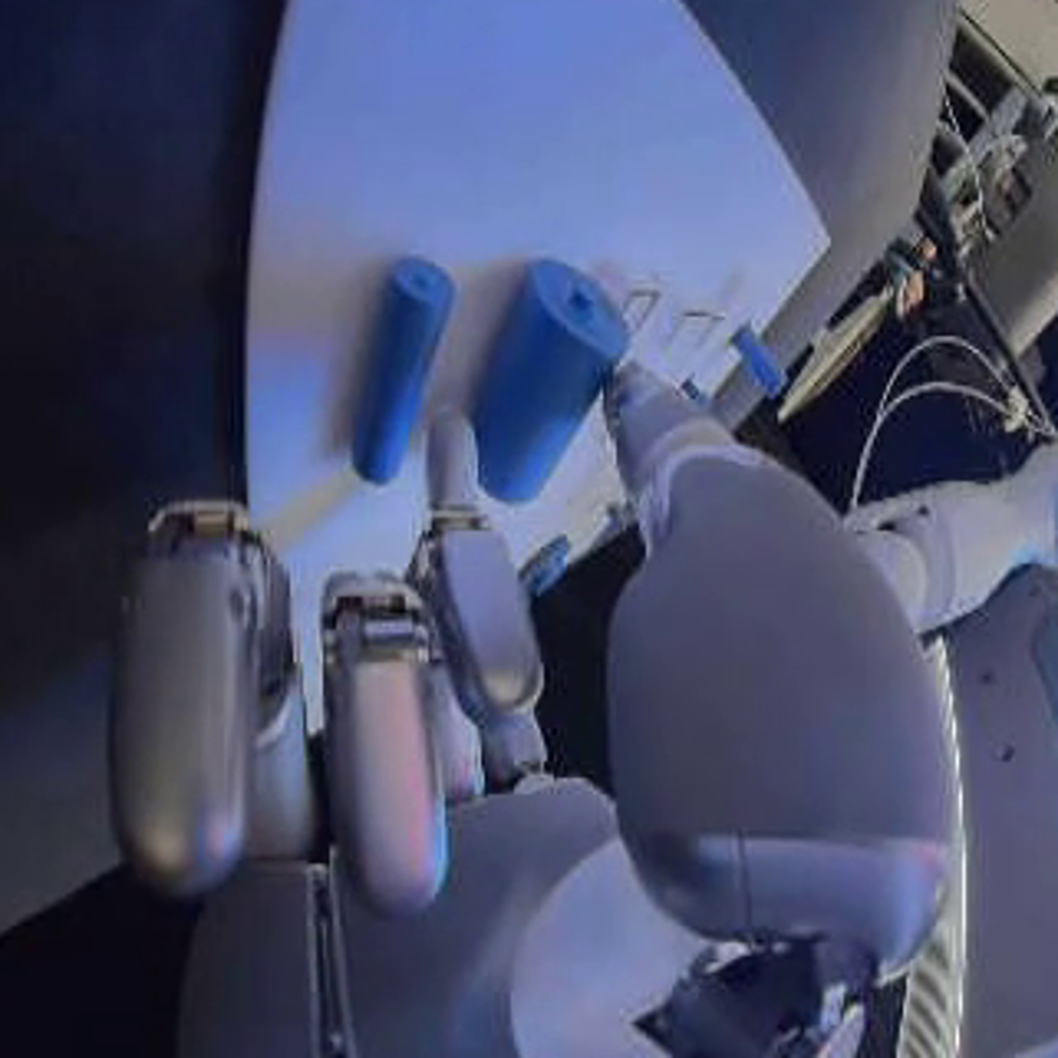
Operator: hey which is further back, the thinner cylinder at (403, 367) or the thicker cylinder at (542, 374)
Options: the thinner cylinder | the thicker cylinder
Robot: the thicker cylinder
Operator: The thinner cylinder at (403, 367): how long?
Options: 7 centimeters | 5 centimeters
Robot: 5 centimeters
